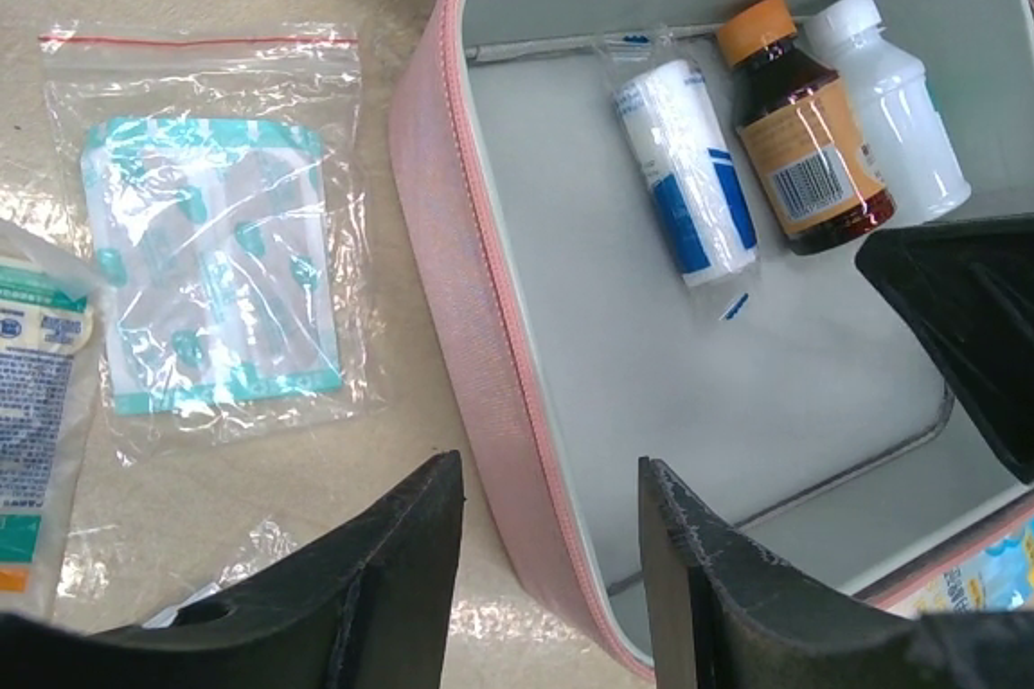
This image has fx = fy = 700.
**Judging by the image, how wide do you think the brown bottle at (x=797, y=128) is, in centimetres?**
~4.3 centimetres

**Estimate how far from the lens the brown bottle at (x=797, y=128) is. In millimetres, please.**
~273 millimetres

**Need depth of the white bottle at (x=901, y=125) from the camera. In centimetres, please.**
~29.0 centimetres

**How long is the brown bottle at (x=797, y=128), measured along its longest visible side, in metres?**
~0.098 metres

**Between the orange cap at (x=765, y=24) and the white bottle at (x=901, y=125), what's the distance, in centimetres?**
~7.2 centimetres

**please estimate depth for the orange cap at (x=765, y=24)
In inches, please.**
~10.8 inches

